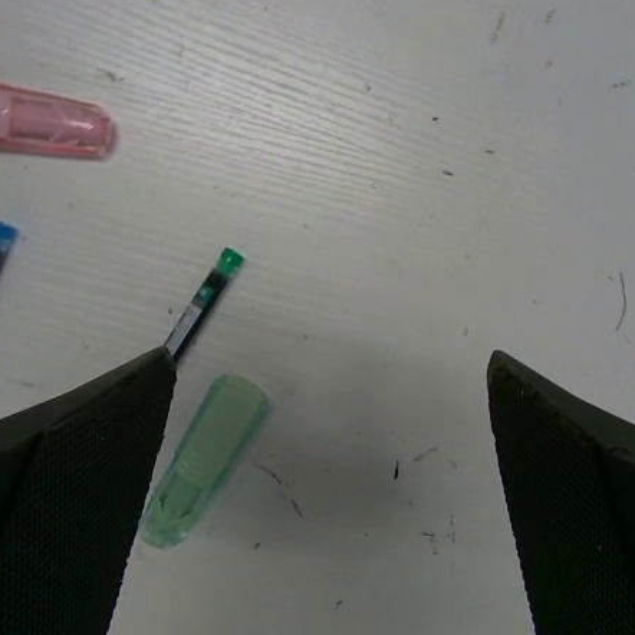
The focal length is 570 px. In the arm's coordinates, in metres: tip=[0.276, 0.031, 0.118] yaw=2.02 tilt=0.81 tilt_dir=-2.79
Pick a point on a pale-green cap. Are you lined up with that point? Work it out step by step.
Pale-green cap: at (201, 460)
Spot straight below the gripper: (312, 314)
Error right in the picture ≈ -0.049 m
Error up in the picture ≈ -0.064 m
Picture right, in the arm's axes = (cos(yaw), sin(yaw)) = (cos(2.02), sin(2.02)) = (-0.434, 0.901)
Picture up, in the arm's axes = (-sin(yaw), cos(yaw)) = (-0.901, -0.434)
Move = error right × picture right + error up × picture up = -0.049 × (-0.434, 0.901) + (-0.064) × (-0.901, -0.434) = (0.079, -0.016) m
Target = tip + move = (0.276, 0.031) + (0.079, -0.016) = (0.355, 0.015) m
Length of the move = √(0.079² + (-0.016)²) = 0.081 m
Lined up (within 0.02 m)? 0.081 ≥ 0.02, so no
